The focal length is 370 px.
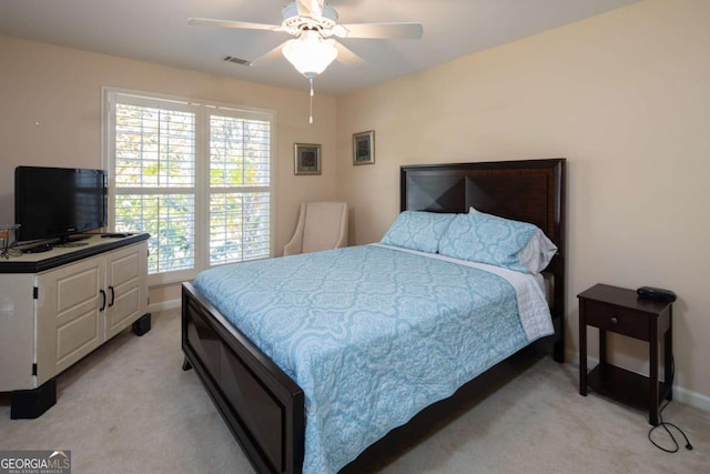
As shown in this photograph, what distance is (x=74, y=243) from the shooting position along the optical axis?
271 centimetres

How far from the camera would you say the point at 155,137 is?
3.55m

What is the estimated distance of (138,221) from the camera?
355 cm

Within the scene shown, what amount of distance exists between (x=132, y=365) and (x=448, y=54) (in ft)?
11.9

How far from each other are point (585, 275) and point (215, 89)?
12.7 feet

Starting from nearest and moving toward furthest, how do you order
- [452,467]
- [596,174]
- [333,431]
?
[333,431] → [452,467] → [596,174]

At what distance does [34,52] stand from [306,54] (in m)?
2.57

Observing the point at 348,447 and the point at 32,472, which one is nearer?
the point at 348,447

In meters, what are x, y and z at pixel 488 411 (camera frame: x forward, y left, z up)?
(2.18, -0.79, -1.03)

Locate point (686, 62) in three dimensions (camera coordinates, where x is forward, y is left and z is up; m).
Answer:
(2.19, -1.97, 1.04)

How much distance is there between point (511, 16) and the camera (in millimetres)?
2533

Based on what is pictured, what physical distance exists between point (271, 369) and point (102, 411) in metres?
1.46

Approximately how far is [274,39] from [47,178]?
1.97 m

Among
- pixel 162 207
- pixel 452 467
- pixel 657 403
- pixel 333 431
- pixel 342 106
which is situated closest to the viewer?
pixel 333 431

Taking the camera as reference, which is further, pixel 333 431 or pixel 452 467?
pixel 452 467

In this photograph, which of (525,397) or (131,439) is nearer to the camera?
(131,439)

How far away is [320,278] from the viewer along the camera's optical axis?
7.48 ft

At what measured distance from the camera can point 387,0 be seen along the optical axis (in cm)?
230

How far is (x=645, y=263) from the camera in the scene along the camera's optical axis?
241cm

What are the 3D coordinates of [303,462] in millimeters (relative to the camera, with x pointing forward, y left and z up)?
(1314, 184, -805)

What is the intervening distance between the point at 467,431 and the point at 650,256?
165 cm

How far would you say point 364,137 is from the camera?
14.6ft

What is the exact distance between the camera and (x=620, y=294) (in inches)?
92.0
